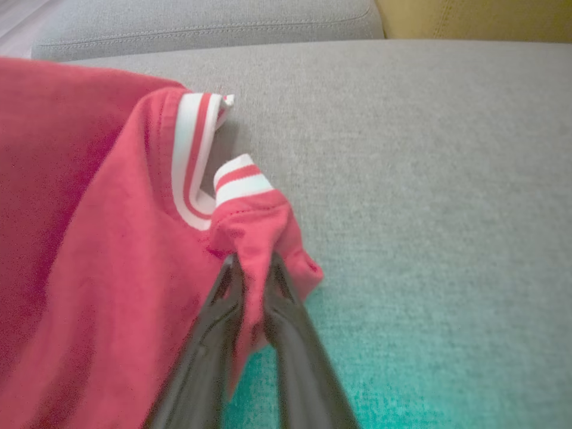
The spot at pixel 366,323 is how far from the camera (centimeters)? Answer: 10.2 cm.
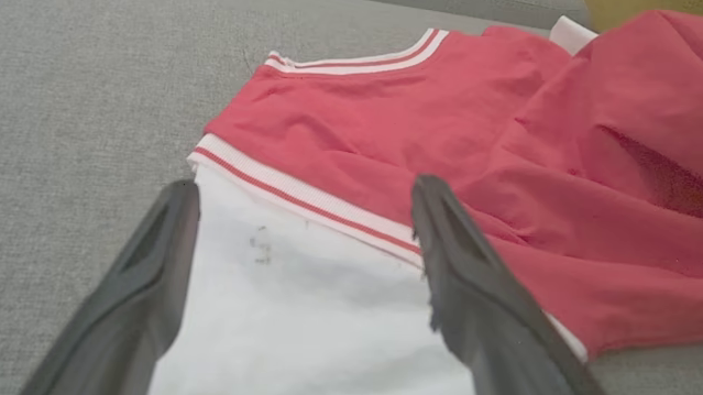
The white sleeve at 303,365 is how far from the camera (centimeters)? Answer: 17.2 cm.
